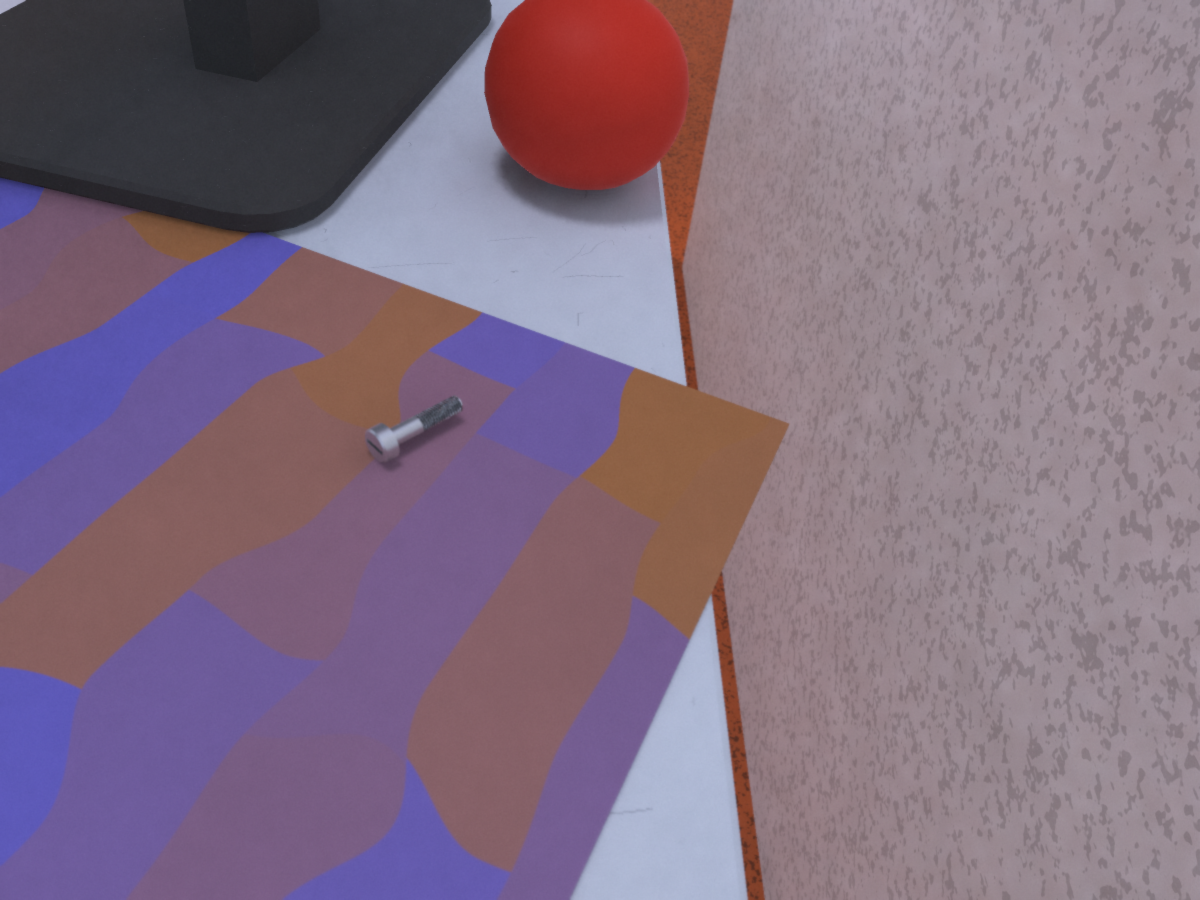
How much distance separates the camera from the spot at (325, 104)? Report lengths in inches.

approximately 14.6 in

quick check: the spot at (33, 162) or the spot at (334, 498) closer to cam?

the spot at (334, 498)

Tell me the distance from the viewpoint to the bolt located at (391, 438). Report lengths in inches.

approximately 9.9 in

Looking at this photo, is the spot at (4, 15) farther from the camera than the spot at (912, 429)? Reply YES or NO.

NO

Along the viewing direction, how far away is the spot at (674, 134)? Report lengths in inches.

approximately 13.6 in

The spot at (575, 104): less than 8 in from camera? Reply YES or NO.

NO

